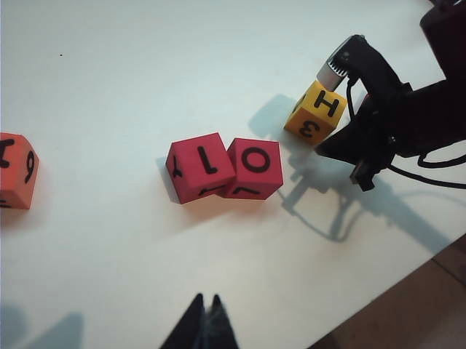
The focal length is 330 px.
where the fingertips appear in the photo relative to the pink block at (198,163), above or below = below
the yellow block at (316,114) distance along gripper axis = 31 cm
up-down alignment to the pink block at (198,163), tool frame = 7 cm down
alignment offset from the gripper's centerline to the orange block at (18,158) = 17 cm to the left, 4 cm down
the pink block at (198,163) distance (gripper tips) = 23 cm
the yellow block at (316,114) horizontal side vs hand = right
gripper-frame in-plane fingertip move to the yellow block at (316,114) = 10 cm to the right, 5 cm down
